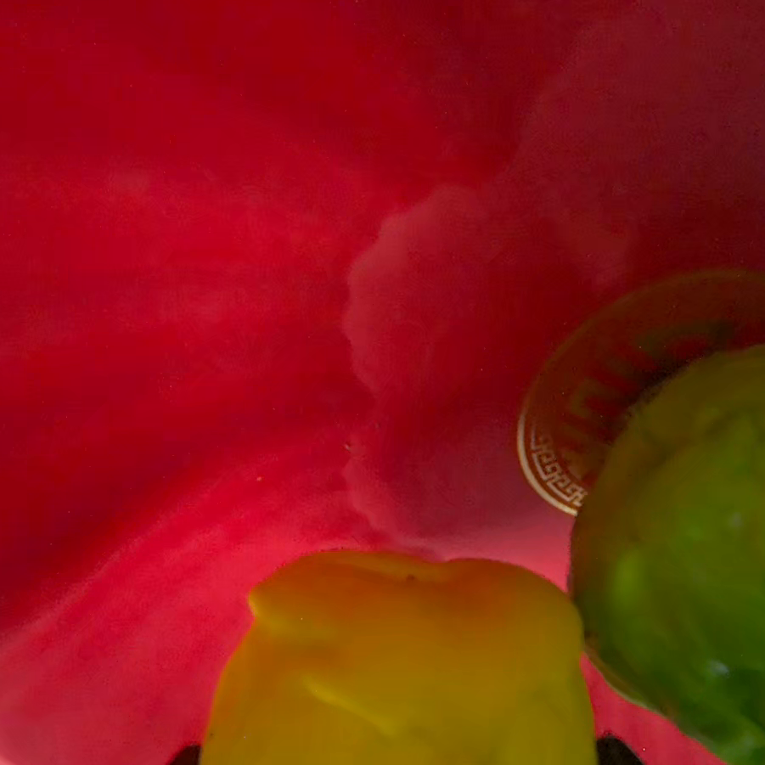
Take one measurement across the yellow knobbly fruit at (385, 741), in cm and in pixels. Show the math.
Real span ≈ 5.3 cm
Opposite edges: (205, 741), (593, 741)
Span in pixels = 593 − 205 = 388 px
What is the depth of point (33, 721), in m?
0.099
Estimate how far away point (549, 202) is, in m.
0.086
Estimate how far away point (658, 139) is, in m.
0.080
